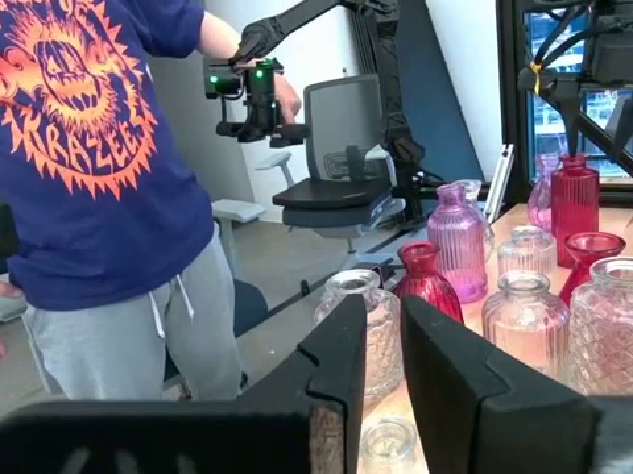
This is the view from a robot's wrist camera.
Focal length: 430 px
The blue shirt seen at (87, 145) has a depth from the camera of 0.59m.
Along the optical axis, the surface at (311, 58) is offset behind the surface at (534, 79) by 2.60m.
The distance from the camera to the surface at (253, 362) is 1.98m.
The distance separating the blue shirt seen at (87, 145) and the surface at (189, 314) is roughly 0.33m.
The picture puts the surface at (611, 346) at a depth of 0.23m.
The surface at (342, 229) appears at a camera distance of 2.05m.
